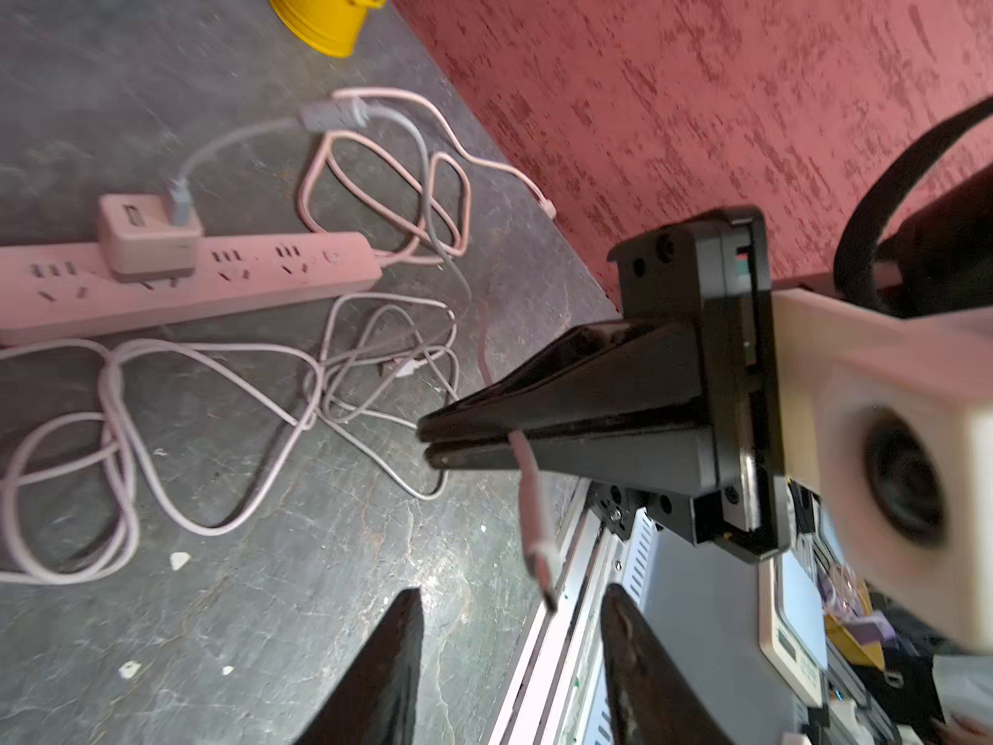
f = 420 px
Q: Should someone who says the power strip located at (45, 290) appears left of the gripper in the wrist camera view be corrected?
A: no
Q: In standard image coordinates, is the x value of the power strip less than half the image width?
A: yes
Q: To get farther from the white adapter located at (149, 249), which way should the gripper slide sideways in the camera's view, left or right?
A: right
